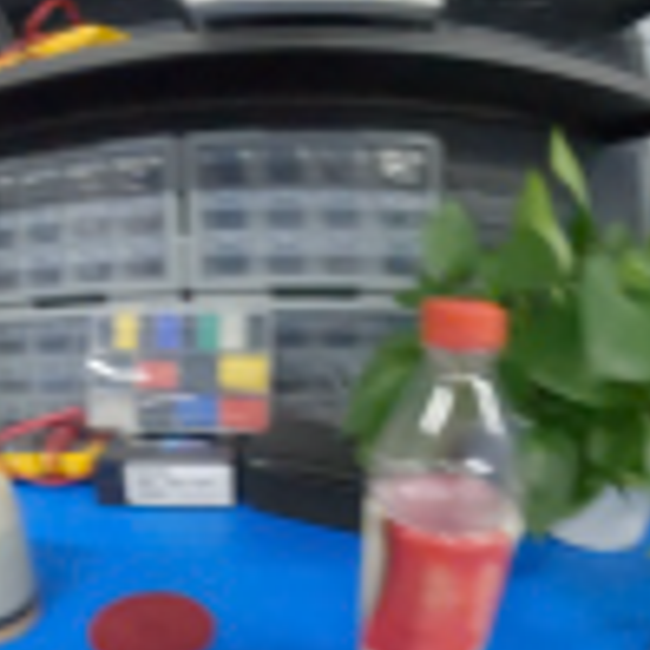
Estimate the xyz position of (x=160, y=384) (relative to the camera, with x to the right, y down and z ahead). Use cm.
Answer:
(-17.3, 6.0, 59.0)

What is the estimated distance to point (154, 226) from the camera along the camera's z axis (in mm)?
620

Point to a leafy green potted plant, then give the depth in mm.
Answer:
(620, 364), 270 mm

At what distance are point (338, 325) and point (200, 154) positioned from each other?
244 mm

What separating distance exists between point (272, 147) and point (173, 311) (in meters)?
0.210

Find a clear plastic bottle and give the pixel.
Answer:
[443,535]

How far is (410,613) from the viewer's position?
0.202 meters

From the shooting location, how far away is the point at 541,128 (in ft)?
2.449

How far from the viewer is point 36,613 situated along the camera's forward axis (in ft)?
1.105

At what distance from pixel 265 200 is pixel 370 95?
206 mm

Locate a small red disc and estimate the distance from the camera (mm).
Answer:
(154, 633), 330 mm

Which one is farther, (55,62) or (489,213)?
(489,213)

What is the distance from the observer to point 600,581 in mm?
395

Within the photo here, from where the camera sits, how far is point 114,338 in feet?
1.942

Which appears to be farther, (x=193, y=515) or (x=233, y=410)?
(x=233, y=410)

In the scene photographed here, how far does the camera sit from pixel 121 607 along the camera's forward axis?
357mm

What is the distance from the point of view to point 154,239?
62.3cm

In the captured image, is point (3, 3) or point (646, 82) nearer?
point (646, 82)

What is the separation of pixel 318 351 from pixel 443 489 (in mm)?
461

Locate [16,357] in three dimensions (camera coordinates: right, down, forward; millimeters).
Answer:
(-377, 27, 636)
